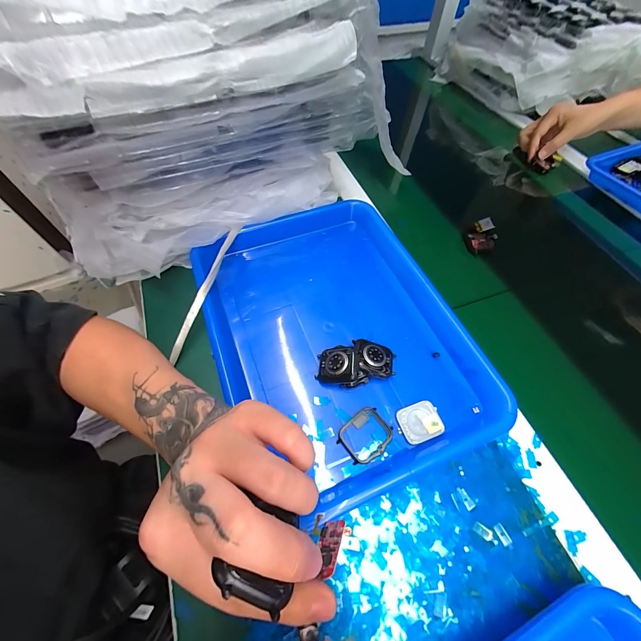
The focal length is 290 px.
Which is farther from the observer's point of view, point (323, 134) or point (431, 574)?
point (323, 134)

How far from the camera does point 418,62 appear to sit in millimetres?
755

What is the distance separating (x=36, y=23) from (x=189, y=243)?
0.188 metres

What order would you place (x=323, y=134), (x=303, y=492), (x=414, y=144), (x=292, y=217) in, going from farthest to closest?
(x=414, y=144) → (x=292, y=217) → (x=323, y=134) → (x=303, y=492)

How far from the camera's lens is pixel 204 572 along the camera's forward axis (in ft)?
0.404

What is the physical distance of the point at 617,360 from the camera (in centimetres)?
83.5

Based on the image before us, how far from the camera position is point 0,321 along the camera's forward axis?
233 mm

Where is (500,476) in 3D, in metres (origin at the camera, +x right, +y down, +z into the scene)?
(0.162, 0.140, 0.261)

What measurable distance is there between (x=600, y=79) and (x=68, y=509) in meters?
1.046

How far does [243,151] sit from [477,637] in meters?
0.454

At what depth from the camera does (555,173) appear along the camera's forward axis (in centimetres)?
51.1

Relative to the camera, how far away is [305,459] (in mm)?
147

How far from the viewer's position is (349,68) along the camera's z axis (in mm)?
270

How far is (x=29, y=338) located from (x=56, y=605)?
20.5 centimetres

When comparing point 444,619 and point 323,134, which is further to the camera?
point 323,134

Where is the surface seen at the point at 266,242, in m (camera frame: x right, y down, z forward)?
(-0.074, -0.107, 0.395)

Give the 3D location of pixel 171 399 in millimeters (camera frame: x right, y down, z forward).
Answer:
(-114, 60, 221)

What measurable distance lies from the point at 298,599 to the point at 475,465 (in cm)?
20.5

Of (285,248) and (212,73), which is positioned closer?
(212,73)

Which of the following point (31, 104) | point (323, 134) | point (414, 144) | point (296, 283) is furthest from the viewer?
point (414, 144)

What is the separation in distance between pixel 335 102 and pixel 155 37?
0.524 feet

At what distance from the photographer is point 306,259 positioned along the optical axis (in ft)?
1.434

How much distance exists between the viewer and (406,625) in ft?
0.686
